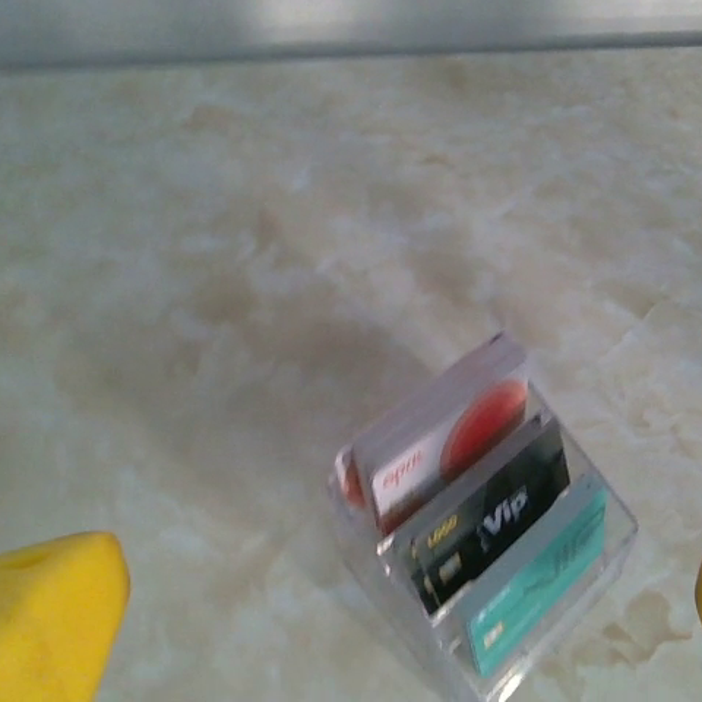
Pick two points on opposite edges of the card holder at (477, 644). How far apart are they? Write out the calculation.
True size ≈ 11.7 cm
Edge pixels: (377, 607), (588, 460)
Apparent size = √((588 - 377)² + (607 - 460)²) = 257 px
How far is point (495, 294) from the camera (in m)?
0.358
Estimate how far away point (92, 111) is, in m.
0.373
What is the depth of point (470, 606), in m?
0.219
